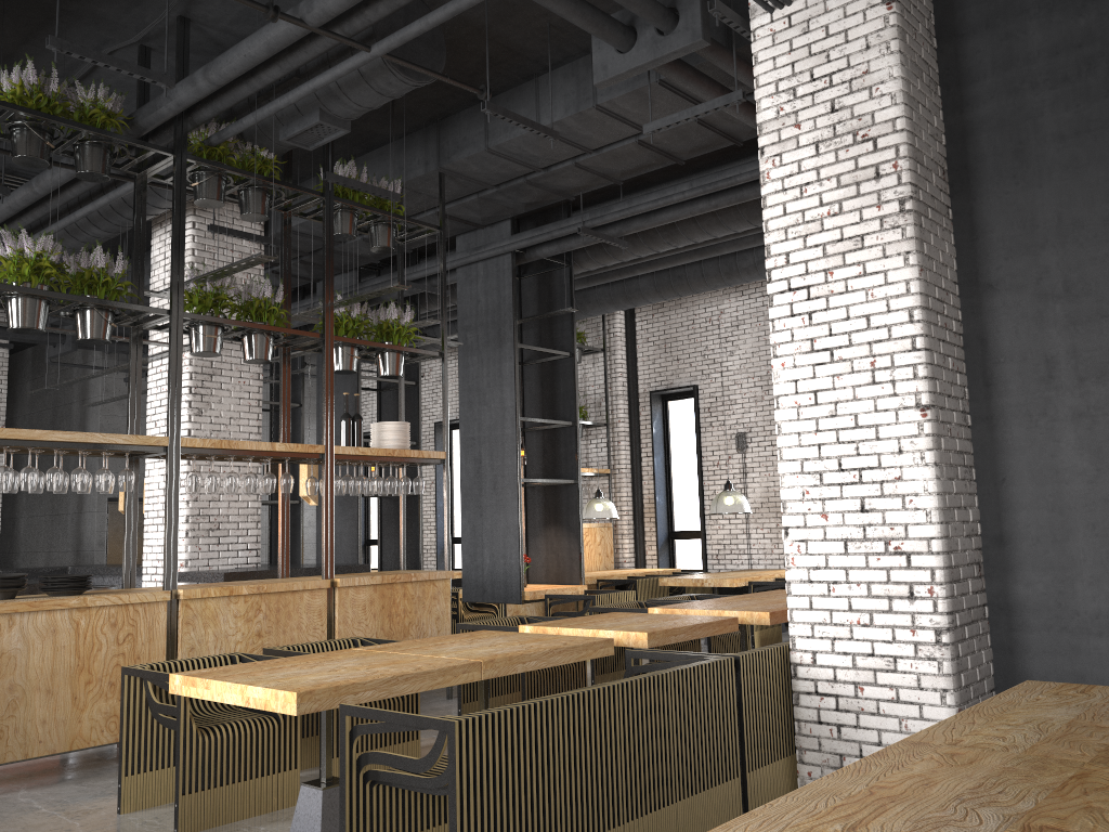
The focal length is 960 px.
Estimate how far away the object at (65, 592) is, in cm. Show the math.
Edges: (40, 588), (90, 590)
Actual size: about 30.7 cm
Apparent size = sqrt((90 - 40)^2 + (590 - 588)^2) = 50 px
Distance = focal length * actual size / apparent size = 960 * 30.7 / 50 = 589.4 cm
